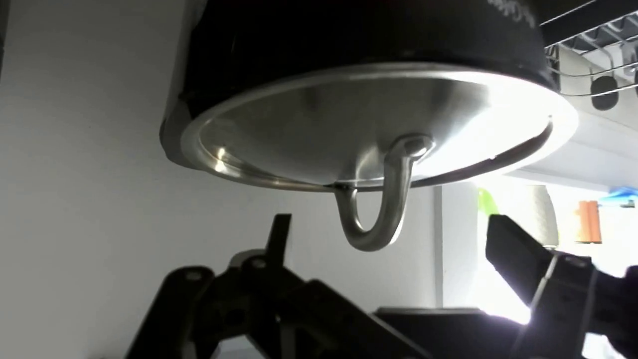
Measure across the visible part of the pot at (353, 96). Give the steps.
True size ~ 18.4 cm
Opposite edges: (162, 125), (575, 125)
Size in the image = 575 - 162 = 413 px
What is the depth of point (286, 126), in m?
0.156
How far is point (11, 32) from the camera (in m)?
0.293
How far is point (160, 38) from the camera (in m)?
0.351
